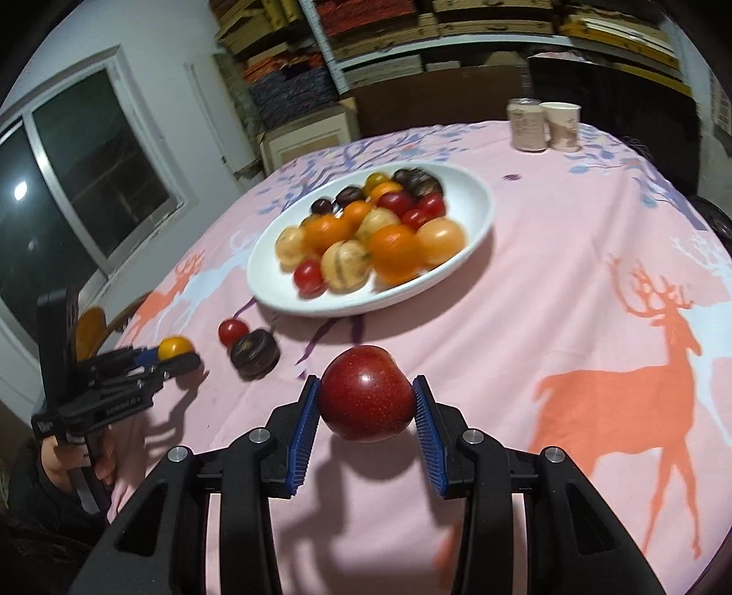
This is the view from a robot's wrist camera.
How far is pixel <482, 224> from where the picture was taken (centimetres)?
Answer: Approximately 20.5 centimetres.
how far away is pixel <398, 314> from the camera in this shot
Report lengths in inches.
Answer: It's 8.3 inches away.
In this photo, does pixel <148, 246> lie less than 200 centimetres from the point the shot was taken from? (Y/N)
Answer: Y
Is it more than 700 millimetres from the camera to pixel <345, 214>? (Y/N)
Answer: N
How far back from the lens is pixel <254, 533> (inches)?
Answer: Approximately 1.6 inches.
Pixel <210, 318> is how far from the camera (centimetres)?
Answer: Roughly 29.3 centimetres from the viewpoint.
